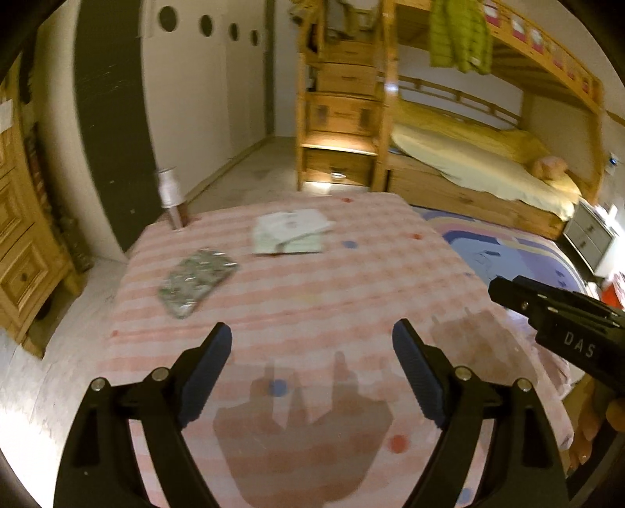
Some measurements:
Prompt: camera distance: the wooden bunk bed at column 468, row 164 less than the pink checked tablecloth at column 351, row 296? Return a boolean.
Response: False

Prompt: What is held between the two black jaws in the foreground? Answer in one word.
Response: Nothing

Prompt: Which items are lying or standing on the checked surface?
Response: A silvery patterned packet, a folded white and pale green cloth or tissue pack, and a small bottle with a white top.

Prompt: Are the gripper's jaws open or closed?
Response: Wide open

